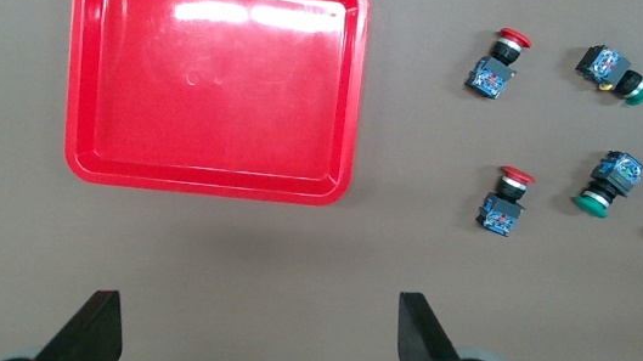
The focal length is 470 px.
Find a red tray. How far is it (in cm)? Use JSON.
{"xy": [215, 75], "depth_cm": 55.7}
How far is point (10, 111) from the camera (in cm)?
56.2
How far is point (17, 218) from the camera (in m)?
0.575
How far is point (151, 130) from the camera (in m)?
0.564
